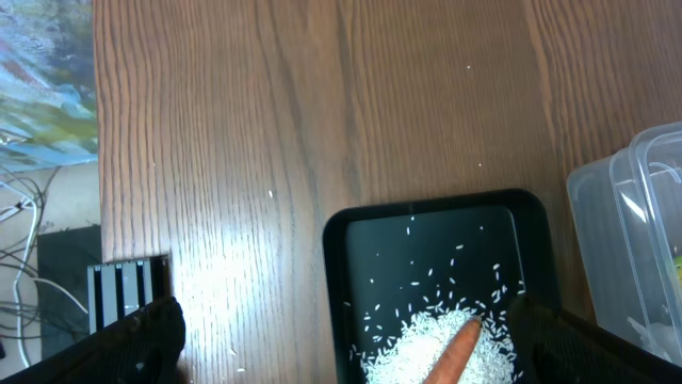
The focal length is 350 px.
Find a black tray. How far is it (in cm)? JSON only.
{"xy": [493, 222], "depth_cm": 32.1}
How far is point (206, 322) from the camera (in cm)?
32.3
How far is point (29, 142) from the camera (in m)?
0.991
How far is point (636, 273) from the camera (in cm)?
24.9
